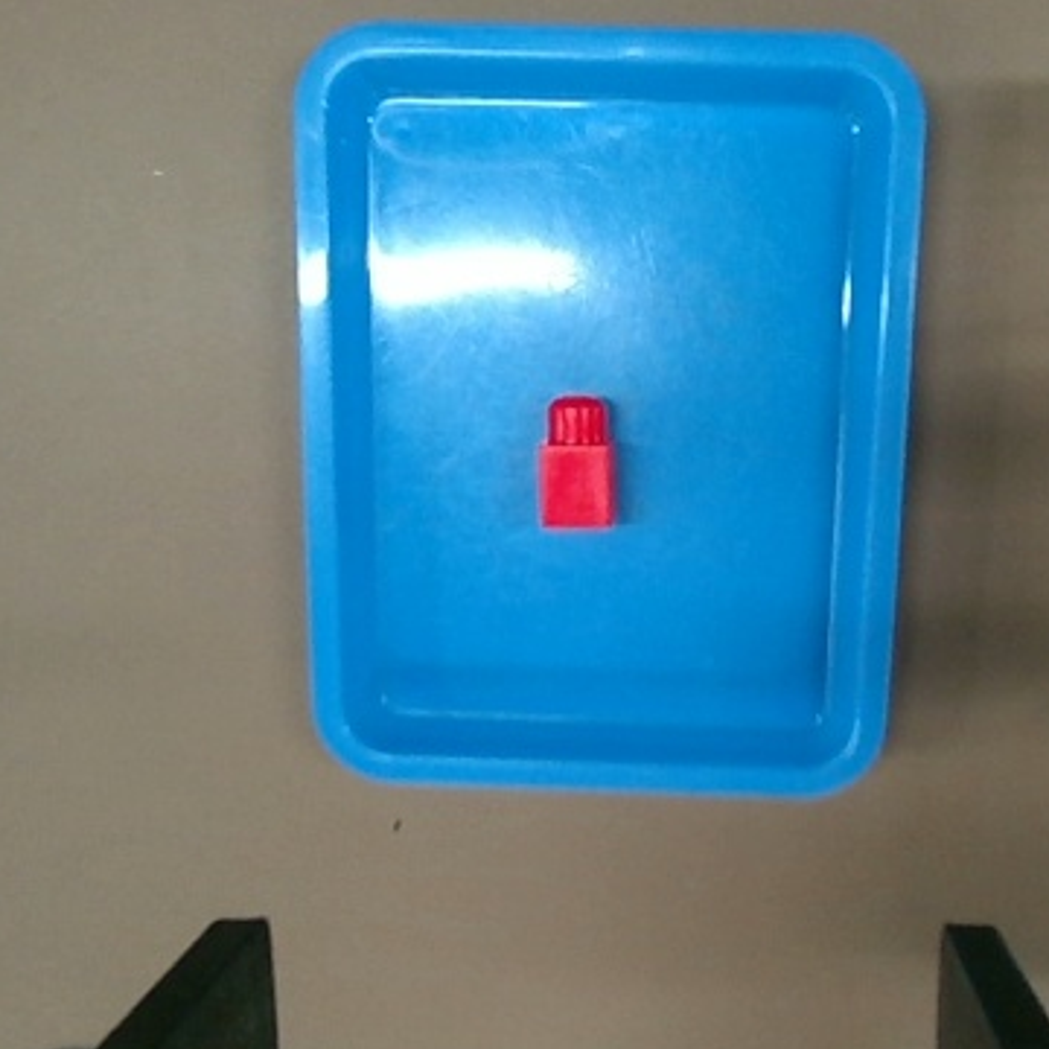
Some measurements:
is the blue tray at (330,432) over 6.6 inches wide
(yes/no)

yes

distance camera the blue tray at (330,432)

roughly 49.9 centimeters

